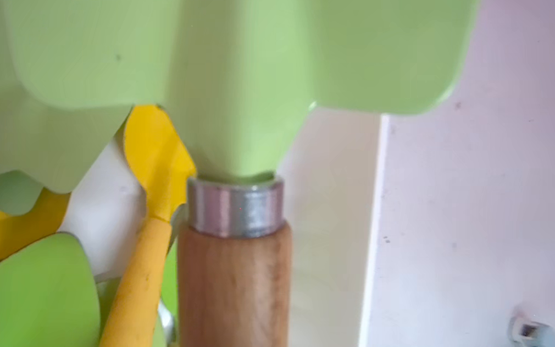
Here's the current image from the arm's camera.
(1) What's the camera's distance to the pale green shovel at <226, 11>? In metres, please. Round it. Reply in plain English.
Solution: It's 0.05 m away.
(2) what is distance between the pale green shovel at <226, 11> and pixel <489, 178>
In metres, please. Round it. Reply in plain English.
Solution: About 0.46 m.
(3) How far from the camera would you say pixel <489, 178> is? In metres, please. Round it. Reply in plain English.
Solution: Looks like 0.44 m.
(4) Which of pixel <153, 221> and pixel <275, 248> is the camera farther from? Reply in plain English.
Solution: Pixel <153, 221>.
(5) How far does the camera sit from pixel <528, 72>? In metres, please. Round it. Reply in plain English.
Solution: Its depth is about 0.50 m.
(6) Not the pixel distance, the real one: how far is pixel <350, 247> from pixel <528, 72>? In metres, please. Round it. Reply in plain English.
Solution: ~0.42 m
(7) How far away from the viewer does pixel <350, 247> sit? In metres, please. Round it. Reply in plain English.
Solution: 0.21 m or so.
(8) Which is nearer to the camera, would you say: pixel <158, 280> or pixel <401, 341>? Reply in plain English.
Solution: It's pixel <158, 280>.
